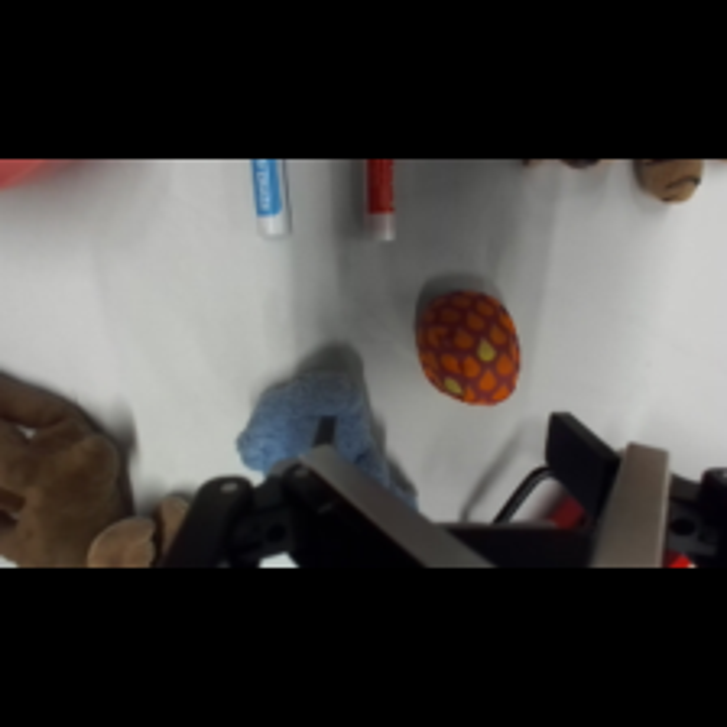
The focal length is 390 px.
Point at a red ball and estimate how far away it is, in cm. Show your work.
Location: (468, 345)
Opposite edges: (467, 290), (467, 404)
Apparent size = 404 - 290 = 114 px
Physical size ≈ 6.6 cm
Depth = focal length · physical size / apparent size = 390 · 6.6 / 114 = 22.6 cm
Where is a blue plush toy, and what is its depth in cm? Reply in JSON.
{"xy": [306, 404], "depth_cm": 23.5}
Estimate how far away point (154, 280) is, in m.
0.247
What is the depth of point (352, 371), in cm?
27.1
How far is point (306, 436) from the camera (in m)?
0.232
